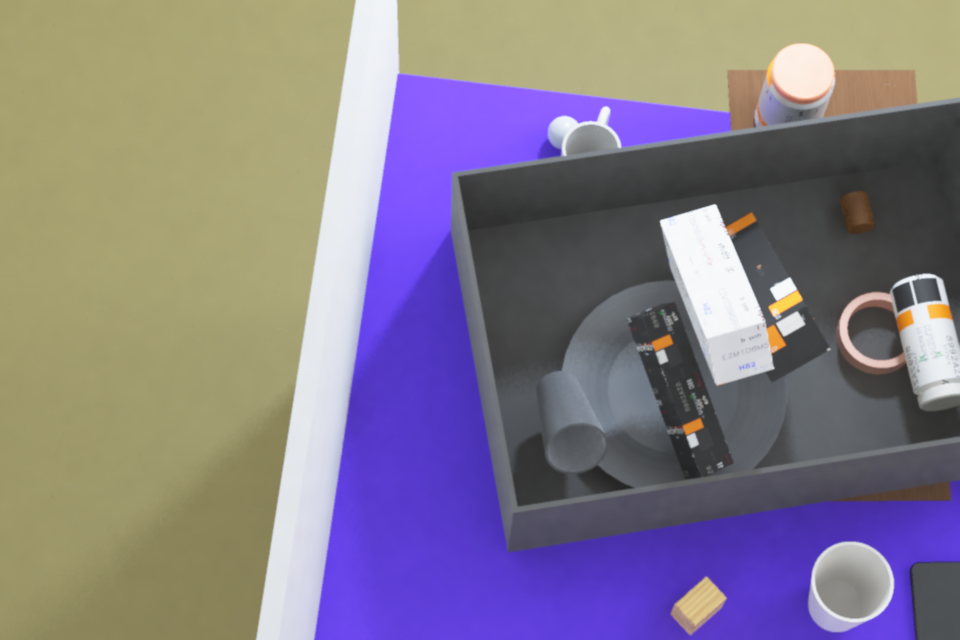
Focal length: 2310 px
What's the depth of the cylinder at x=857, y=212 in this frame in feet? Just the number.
9.0
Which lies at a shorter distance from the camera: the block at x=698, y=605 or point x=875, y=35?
block at x=698, y=605
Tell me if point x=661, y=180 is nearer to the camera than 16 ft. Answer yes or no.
yes
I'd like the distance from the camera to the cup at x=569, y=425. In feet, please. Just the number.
8.3
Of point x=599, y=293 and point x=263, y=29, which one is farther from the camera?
point x=263, y=29
